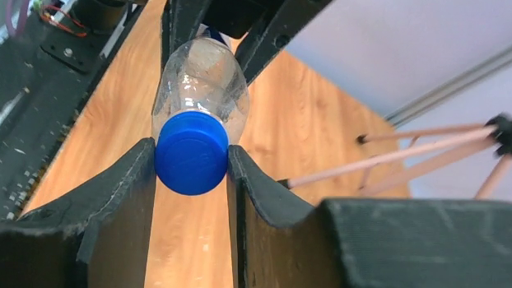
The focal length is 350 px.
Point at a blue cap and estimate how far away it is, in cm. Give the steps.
Location: (193, 138)
Edge pixels: (189, 194), (193, 111)
Span in the image = √((193 - 189)² + (194 - 111)²) = 83 px
Physical span ≈ 3.3 cm
Depth = focal length · physical span / span in the image = 350 · 3.3 / 83 = 13.9 cm
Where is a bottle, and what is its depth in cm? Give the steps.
Location: (200, 83)
Edge pixels: (154, 104), (244, 124)
Span in the image = √((244 - 154)² + (124 - 104)²) = 92 px
Physical span ≈ 4.7 cm
Depth = focal length · physical span / span in the image = 350 · 4.7 / 92 = 17.9 cm
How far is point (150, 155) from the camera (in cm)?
13.4
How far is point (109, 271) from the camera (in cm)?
8.2
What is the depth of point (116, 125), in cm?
46.7
